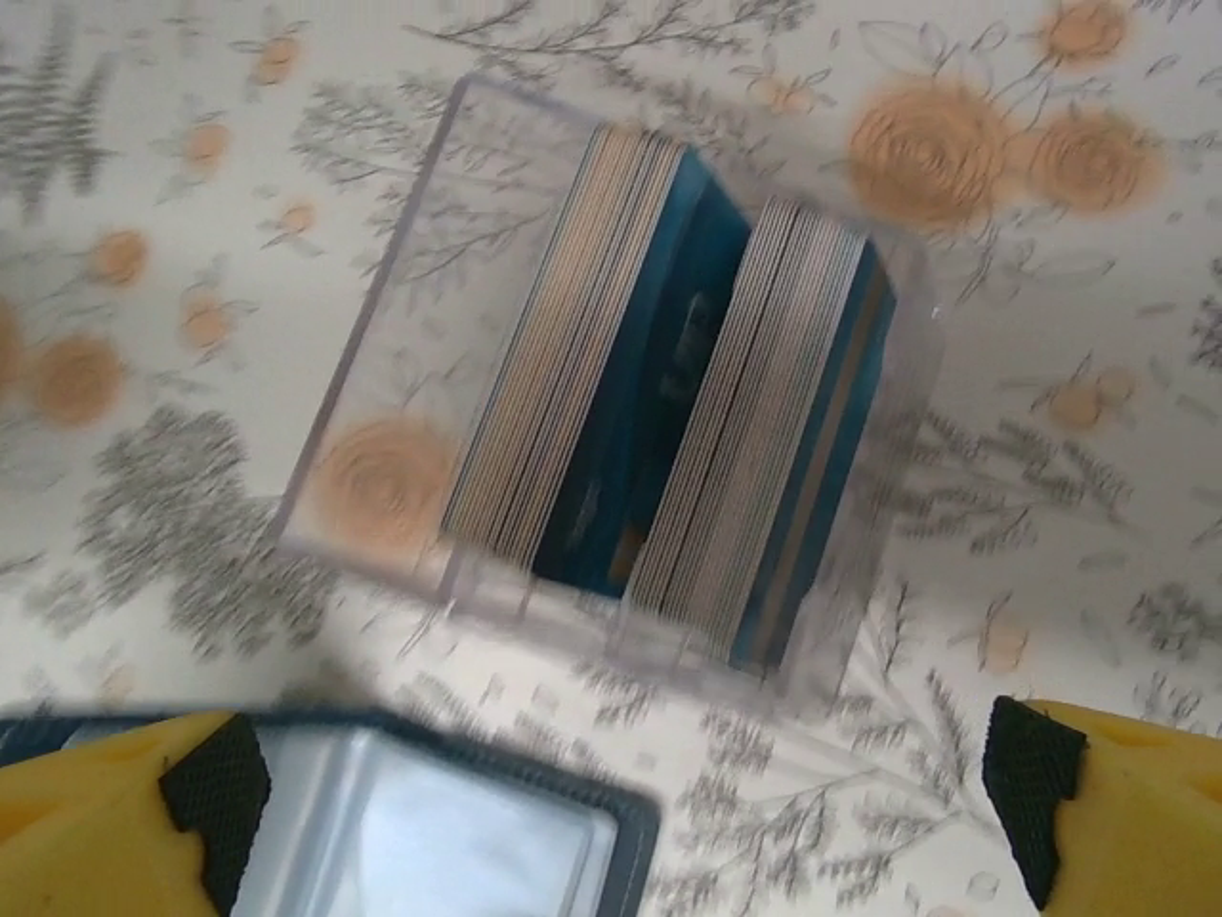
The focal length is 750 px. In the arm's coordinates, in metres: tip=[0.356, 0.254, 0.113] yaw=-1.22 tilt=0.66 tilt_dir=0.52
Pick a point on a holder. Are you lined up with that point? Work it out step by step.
Holder: pixel (449, 841)
Spot straight below the gripper: (671, 679)
Error right in the picture ≈ -0.057 m
Error up in the picture ≈ -0.039 m
Picture right, in the arm's axes = (cos(yaw), sin(yaw)) = (cos(-1.22), sin(-1.22)) = (0.344, -0.939)
Picture up, in the arm's axes = (-sin(yaw), cos(yaw)) = (0.939, 0.344)
Move = error right × picture right + error up × picture up = -0.057 × (0.344, -0.939) + (-0.039) × (0.939, 0.344) = (-0.056, 0.040) m
Goal = tip + move = (0.356, 0.254) + (-0.056, 0.040) = (0.300, 0.294) m
Length of the move = √((-0.056)² + 0.040²) = 0.069 m
Lined up (within 0.02 m)? 0.069 ≥ 0.02, so no
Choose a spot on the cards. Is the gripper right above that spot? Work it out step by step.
Cards: pixel (575, 373)
Spot straight below the gripper: (671, 679)
Error right in the picture ≈ -0.012 m
Error up in the picture ≈ 0.059 m
Picture right, in the arm's axes = (cos(yaw), sin(yaw)) = (cos(-1.22), sin(-1.22)) = (0.344, -0.939)
Picture up, in the arm's axes = (-sin(yaw), cos(yaw)) = (0.939, 0.344)
Move = error right × picture right + error up × picture up = -0.012 × (0.344, -0.939) + 0.059 × (0.939, 0.344) = (0.051, 0.032) m
Goal = tip + move = (0.356, 0.254) + (0.051, 0.032) = (0.407, 0.286) m
Length of the move = √(0.051² + 0.032²) = 0.060 m
Lined up (within 0.02 m)? 0.060 ≥ 0.02, so no
